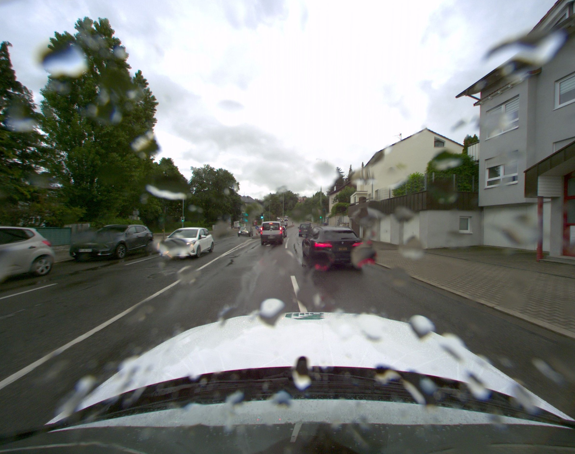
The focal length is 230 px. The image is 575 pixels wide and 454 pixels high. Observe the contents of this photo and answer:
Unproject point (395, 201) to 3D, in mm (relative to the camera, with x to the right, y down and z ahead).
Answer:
(7802, -1831, 16332)

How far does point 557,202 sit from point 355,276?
327 inches

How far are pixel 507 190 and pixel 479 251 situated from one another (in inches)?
154

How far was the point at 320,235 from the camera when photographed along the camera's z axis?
747 centimetres

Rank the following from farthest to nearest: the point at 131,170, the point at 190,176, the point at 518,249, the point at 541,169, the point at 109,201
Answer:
the point at 190,176 > the point at 131,170 > the point at 109,201 > the point at 518,249 > the point at 541,169

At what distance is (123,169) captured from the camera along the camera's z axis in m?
16.9

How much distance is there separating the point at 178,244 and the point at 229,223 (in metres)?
53.5

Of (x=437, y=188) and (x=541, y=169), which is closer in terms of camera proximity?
(x=541, y=169)

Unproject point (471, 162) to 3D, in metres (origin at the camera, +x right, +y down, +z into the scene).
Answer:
(11.73, -4.05, 14.09)

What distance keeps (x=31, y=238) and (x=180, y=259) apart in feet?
16.0

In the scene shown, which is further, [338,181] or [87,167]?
[338,181]

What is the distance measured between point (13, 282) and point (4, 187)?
6.42 meters

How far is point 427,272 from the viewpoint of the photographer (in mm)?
6693

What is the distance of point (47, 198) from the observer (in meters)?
13.7

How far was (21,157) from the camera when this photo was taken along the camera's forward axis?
1351cm

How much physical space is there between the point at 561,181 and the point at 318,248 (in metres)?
9.39

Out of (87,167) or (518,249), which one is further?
(87,167)

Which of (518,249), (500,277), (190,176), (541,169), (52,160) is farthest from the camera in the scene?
(190,176)

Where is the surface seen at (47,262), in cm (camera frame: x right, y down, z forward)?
(-780, 115, 819)

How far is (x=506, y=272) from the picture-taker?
6.50 metres

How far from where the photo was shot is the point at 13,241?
720cm

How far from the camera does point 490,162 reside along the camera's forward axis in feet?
41.7

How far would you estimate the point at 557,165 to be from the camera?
7.47 metres
